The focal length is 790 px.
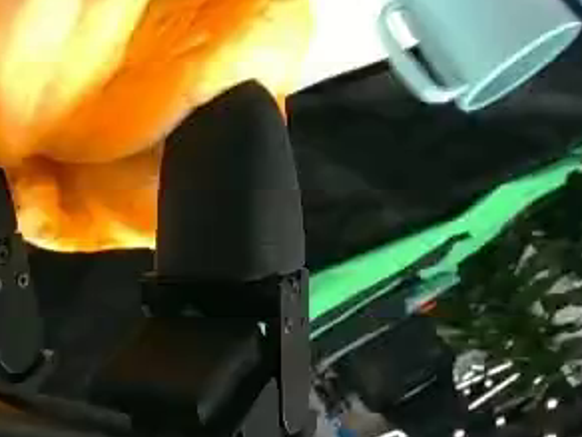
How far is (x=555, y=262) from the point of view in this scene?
13.817ft

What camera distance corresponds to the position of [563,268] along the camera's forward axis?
13.844ft

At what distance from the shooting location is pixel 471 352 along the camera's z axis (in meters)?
4.413

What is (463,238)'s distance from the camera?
1.186 metres

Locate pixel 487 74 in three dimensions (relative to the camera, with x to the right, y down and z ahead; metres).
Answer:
(0.109, -0.080, 0.460)

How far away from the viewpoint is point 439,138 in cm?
98.8

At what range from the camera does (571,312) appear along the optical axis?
431.2 cm

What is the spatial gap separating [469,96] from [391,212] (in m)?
0.462

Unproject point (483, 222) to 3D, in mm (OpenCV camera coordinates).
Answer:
(276, 8, 1178)

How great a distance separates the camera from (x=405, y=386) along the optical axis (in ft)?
11.553

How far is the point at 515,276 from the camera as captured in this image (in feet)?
14.058

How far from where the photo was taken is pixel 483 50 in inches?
18.14

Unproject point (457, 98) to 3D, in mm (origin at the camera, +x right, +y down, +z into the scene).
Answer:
(98, -71, 485)
